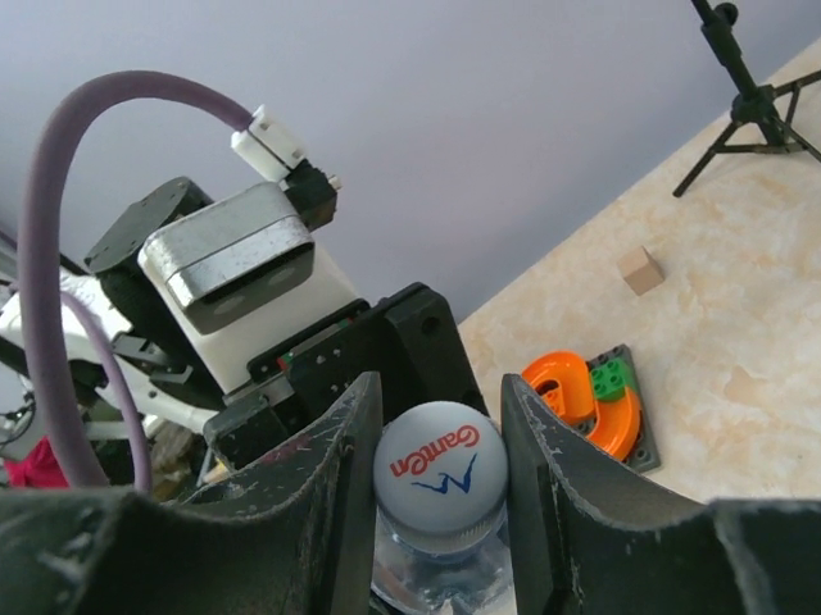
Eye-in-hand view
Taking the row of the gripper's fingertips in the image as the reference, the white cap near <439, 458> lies below it.
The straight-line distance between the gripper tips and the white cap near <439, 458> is 3.0 centimeters.
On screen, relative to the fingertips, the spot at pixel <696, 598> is lower.
